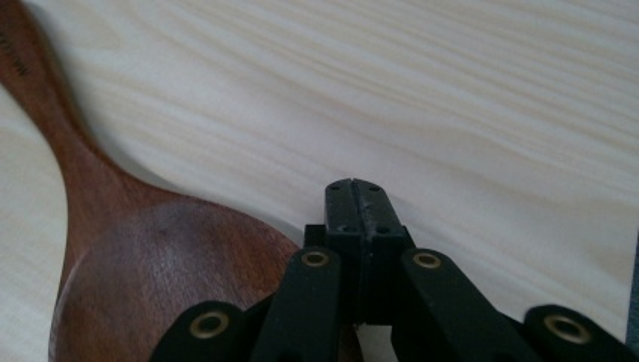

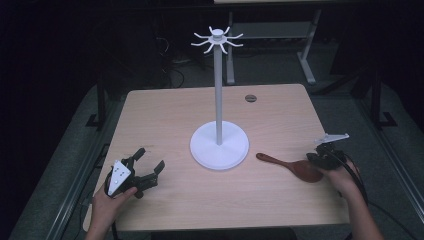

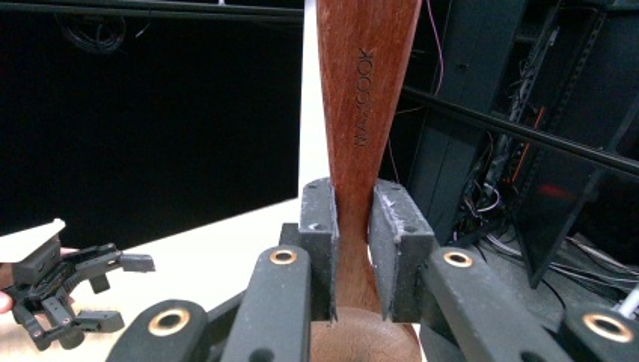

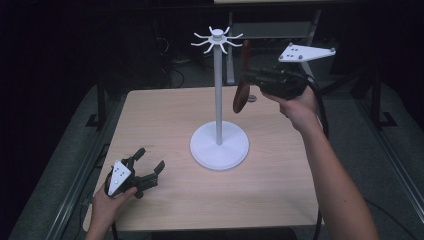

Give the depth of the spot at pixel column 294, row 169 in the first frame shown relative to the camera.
I'd say 12.2 cm.
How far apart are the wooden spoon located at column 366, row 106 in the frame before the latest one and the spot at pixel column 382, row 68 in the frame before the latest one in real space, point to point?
I get 0.9 cm.
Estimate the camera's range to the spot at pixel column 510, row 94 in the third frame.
145.0 cm, roughly.
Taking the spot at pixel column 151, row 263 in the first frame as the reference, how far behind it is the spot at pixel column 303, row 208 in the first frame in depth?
Close to 3.0 cm.
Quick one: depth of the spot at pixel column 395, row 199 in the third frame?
About 8.6 cm.
